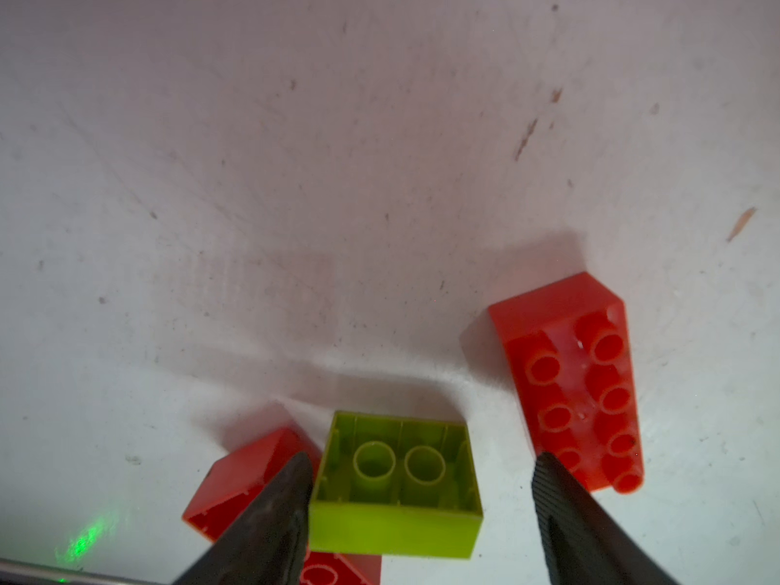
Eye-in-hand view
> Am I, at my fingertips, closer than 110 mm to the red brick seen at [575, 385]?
yes
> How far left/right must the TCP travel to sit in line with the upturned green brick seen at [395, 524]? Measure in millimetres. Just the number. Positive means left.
+7
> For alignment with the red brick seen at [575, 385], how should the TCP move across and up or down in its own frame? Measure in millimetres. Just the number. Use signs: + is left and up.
-43, +24
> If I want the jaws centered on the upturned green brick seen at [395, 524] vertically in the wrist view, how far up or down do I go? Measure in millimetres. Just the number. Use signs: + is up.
-7
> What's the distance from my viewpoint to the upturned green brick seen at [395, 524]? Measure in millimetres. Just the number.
90
